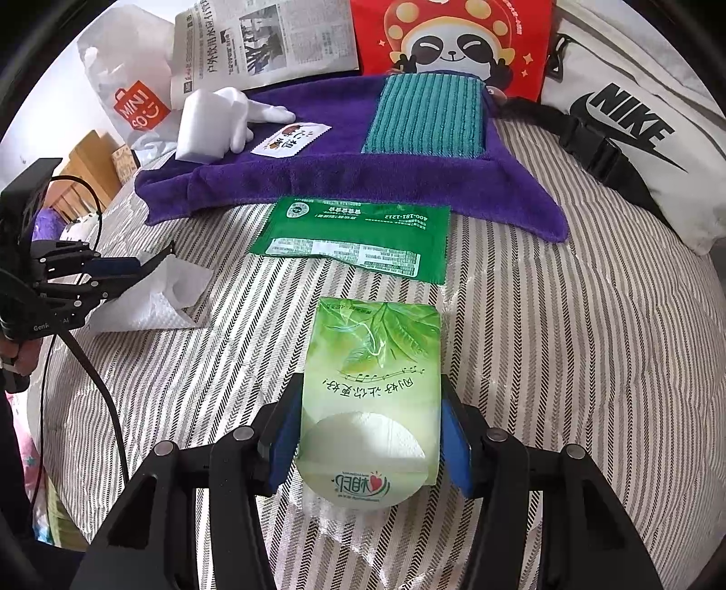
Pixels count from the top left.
(1) Could you estimate how far pixel (562, 229) is from the camera?
Solution: From the viewpoint of this photo, pixel (562, 229) is 0.143m away.
(2) What is the depth value of pixel (185, 458)?
Solution: Looking through the camera, pixel (185, 458) is about 0.064m away.
(3) Measure pixel (250, 155) to pixel (454, 220), straight line.
Solution: Between pixel (250, 155) and pixel (454, 220), the distance is 0.216m.
(4) Find the depth of pixel (548, 333).
Solution: In camera coordinates, pixel (548, 333) has a depth of 0.126m.
(5) Please report the distance between the lens and pixel (285, 269).
Solution: Pixel (285, 269) lies at roughly 0.166m from the camera.
(6) Depth of pixel (456, 329) from the viewer?
Solution: From where the picture was taken, pixel (456, 329) is about 0.135m away.
(7) Compute the norm of the vector from pixel (185, 458) to pixel (562, 229).
Solution: Pixel (185, 458) and pixel (562, 229) sit about 0.221m from each other.
(8) Of pixel (454, 220) and pixel (250, 155), which sits deeper in the scene?
Solution: Looking at pixel (454, 220) and pixel (250, 155), the one further back is pixel (250, 155).
